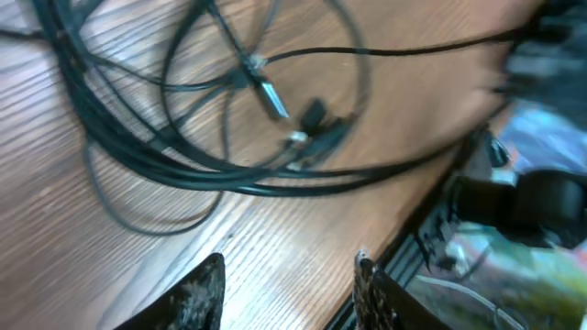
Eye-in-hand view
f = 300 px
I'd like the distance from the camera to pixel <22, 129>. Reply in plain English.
I'd say 185 mm.
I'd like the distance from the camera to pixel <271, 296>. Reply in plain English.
I'd say 296 mm.
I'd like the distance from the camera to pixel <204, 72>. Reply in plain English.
I'd say 244 mm.
